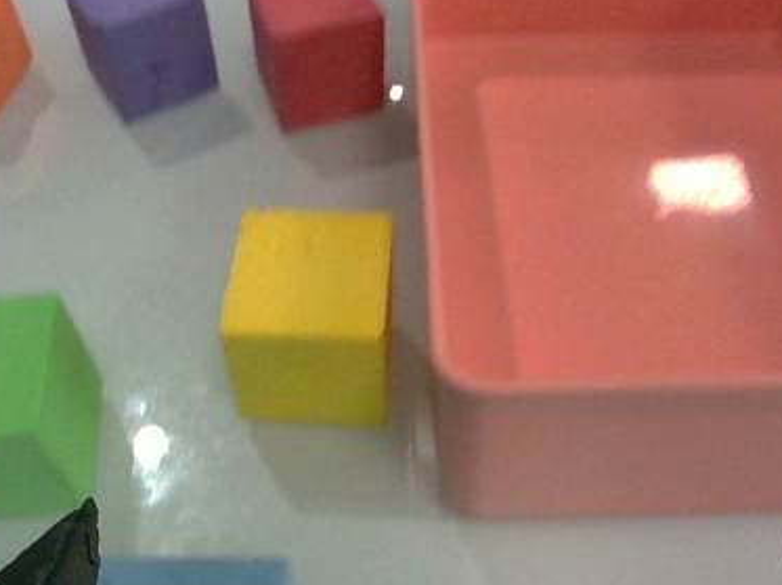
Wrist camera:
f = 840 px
<question>To avoid the pink cube @ (315, 17), does the gripper go right or left?</question>
<answer>right</answer>
<question>Is 200 mm forward too far, in the sense that the gripper's fingertips would go past the pink cube @ (315, 17)?</question>
<answer>no</answer>
